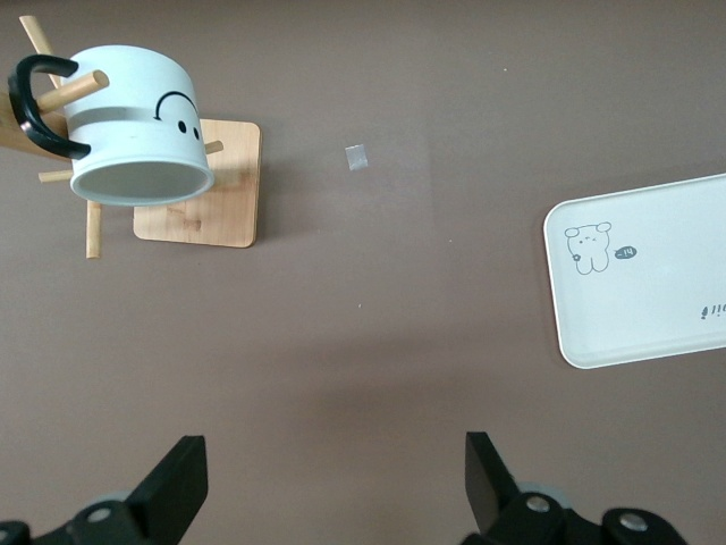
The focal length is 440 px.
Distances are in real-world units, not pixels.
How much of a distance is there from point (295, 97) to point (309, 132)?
0.047 metres

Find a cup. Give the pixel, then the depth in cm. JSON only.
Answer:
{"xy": [136, 125], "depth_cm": 28.7}

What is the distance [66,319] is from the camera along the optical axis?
0.596 m

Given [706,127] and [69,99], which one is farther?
[706,127]

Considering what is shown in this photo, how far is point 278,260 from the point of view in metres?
0.579

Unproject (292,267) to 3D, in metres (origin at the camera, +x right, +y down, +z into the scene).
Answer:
(-0.098, -0.013, 0.579)

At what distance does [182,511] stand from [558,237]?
1.767 ft

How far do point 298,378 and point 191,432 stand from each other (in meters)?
0.170

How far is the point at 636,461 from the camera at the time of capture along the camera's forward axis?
1.909 ft

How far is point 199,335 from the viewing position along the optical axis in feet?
1.940

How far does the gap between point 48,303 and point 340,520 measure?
501 mm

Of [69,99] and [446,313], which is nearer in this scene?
[69,99]

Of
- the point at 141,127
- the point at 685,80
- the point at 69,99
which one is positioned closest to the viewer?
the point at 69,99

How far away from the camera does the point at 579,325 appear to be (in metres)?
0.567

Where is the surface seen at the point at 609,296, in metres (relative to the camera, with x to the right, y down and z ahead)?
(0.314, 0.025, 0.564)

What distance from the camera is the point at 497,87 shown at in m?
0.549

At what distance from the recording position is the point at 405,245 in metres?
0.570

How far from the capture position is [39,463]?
2.020ft
